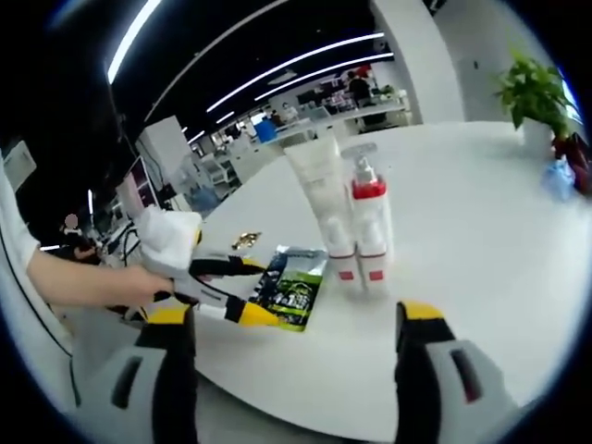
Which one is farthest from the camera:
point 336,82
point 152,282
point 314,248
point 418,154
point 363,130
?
point 336,82

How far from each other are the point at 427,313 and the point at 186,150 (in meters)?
5.134

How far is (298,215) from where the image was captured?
474 mm

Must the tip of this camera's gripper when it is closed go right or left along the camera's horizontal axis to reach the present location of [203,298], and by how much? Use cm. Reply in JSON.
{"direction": "left", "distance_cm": 11.6}

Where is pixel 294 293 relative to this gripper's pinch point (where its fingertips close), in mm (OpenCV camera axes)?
(-11, 51, 142)

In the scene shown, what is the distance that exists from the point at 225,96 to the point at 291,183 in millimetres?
5314

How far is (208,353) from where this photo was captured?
0.220 metres

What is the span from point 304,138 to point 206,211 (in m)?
2.444

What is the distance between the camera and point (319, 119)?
310.7 centimetres

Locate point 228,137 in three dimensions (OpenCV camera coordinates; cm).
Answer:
(-200.4, -252.6, 523.2)

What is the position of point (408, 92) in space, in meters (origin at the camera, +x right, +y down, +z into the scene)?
(1.606, -1.803, 1.928)

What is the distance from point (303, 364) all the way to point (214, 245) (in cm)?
42.5

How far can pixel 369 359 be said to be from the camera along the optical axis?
152 millimetres

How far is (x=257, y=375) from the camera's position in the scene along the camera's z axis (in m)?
0.176

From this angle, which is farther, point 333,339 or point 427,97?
point 427,97

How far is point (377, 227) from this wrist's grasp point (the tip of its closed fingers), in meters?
0.090

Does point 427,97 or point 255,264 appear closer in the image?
point 255,264

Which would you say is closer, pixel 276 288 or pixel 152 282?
pixel 152 282

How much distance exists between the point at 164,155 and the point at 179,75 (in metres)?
1.978

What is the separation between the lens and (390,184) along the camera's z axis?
1.381 feet

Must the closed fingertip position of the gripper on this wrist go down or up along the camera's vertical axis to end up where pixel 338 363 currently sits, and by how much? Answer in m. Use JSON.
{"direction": "down", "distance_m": 0.098}

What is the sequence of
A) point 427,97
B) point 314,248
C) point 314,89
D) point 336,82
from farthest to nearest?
point 314,89
point 336,82
point 427,97
point 314,248

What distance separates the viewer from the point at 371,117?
2.770m

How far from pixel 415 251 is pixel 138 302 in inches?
15.43

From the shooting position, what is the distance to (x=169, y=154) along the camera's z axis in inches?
144.40

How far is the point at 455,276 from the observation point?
176mm

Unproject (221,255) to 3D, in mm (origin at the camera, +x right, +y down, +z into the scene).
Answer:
(-111, 53, 278)
